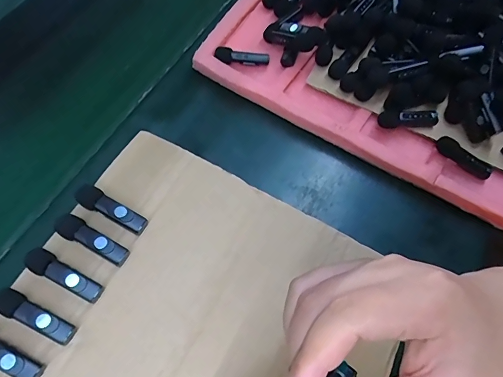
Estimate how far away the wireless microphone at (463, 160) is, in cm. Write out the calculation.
Edges: (437, 140), (490, 175)
Actual span parallel to the image plane ~ 6.8 cm
Span in pixels = sqrt((490 - 437)**2 + (175 - 140)**2) = 64 px
Focal length ~ 390 px
Depth = focal length * actual span / span in pixels = 390 * 6.8 / 64 = 41.4 cm
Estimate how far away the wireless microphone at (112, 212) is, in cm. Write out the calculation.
Edges: (78, 190), (144, 228)
Actual span parallel to the image plane ~ 6.6 cm
Span in pixels = sqrt((144 - 78)**2 + (228 - 190)**2) = 76 px
Depth = focal length * actual span / span in pixels = 390 * 6.6 / 76 = 33.9 cm
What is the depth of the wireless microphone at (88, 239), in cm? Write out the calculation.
Edges: (58, 220), (128, 257)
Actual span parallel to the image plane ~ 6.5 cm
Span in pixels = sqrt((128 - 58)**2 + (257 - 220)**2) = 79 px
Depth = focal length * actual span / span in pixels = 390 * 6.5 / 79 = 32.1 cm
